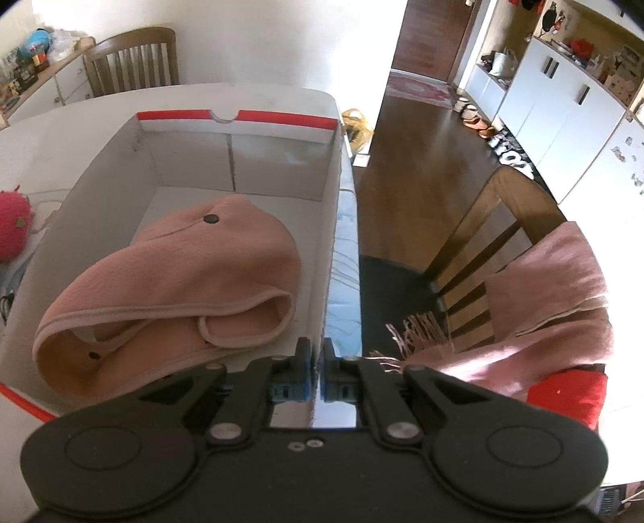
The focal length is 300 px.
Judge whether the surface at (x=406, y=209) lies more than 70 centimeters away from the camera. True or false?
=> true
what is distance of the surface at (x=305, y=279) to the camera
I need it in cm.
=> 28 centimeters
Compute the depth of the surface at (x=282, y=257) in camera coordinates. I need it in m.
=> 0.23 meters
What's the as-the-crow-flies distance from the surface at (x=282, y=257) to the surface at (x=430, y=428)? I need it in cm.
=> 19 centimeters
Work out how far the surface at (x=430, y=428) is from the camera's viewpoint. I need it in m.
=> 0.06 meters
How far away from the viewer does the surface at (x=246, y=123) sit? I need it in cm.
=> 24 centimeters
